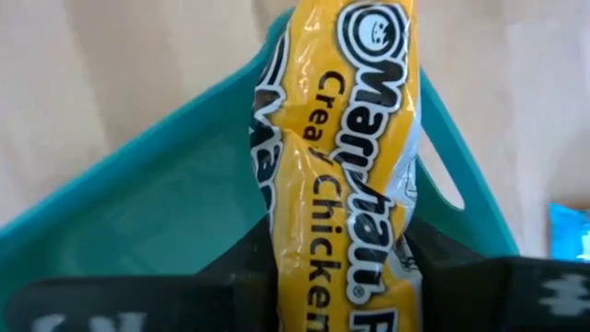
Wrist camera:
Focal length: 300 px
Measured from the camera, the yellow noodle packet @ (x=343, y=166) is 7.0 centimetres away.
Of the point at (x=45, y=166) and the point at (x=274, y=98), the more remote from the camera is the point at (x=45, y=166).
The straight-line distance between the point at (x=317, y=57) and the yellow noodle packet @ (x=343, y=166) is 2.7 centimetres.
